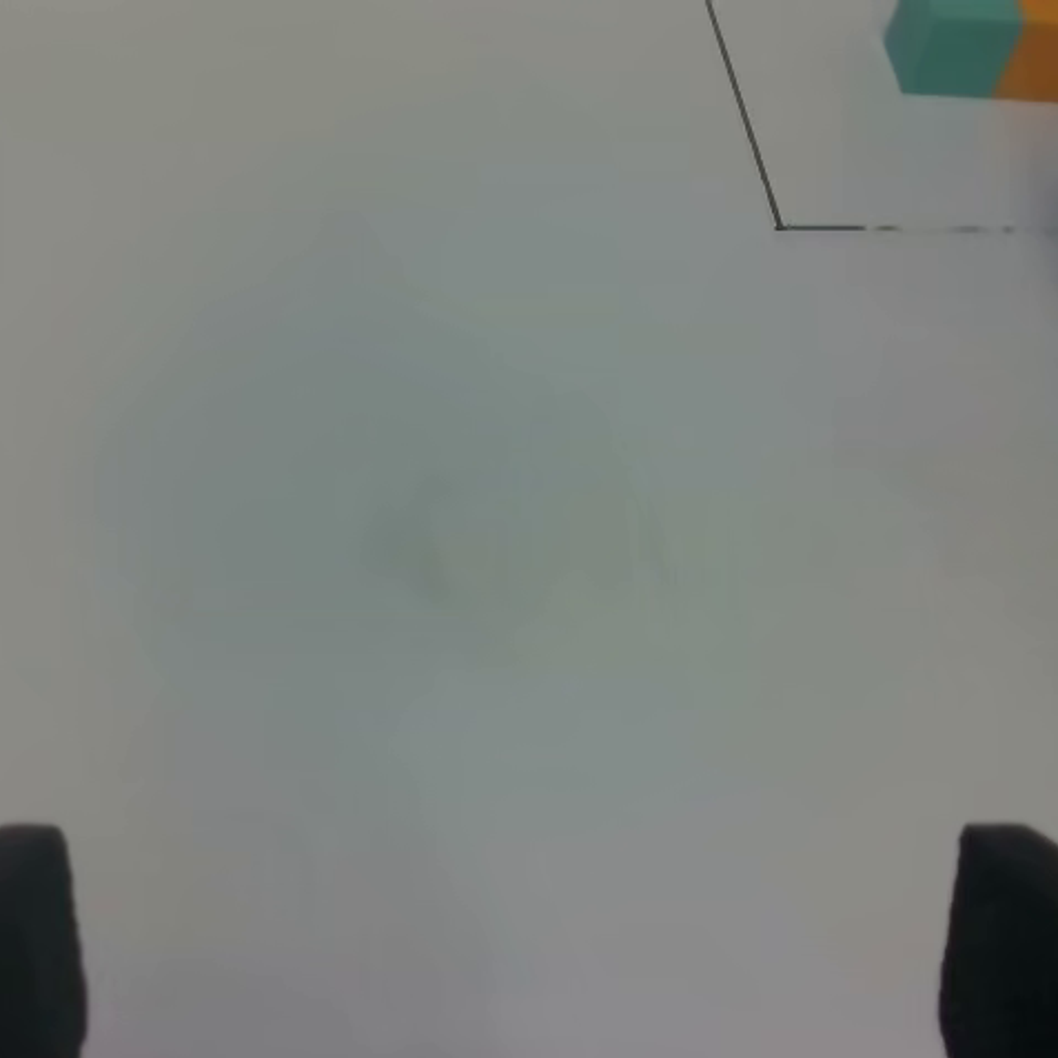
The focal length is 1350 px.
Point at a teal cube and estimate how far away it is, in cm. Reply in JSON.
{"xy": [948, 45], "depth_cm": 53.2}
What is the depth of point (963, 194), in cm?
51.6
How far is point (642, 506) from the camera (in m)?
0.42
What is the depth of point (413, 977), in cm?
33.6
